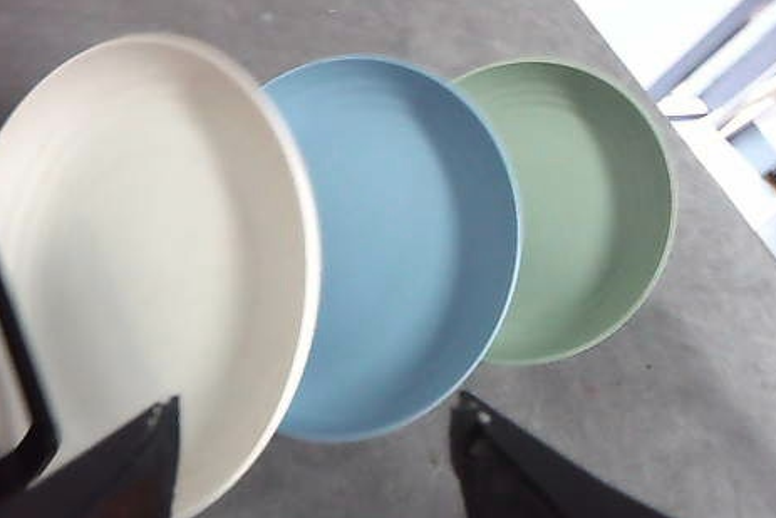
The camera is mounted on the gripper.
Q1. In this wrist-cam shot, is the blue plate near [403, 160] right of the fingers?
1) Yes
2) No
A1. 1

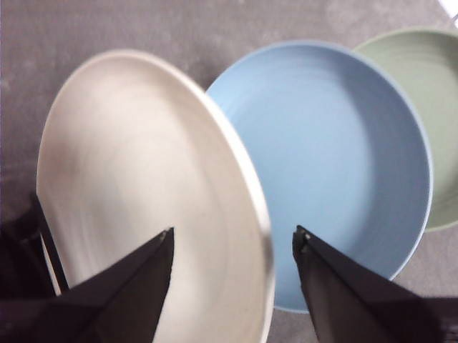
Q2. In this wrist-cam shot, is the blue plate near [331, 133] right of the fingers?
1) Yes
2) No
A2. 1

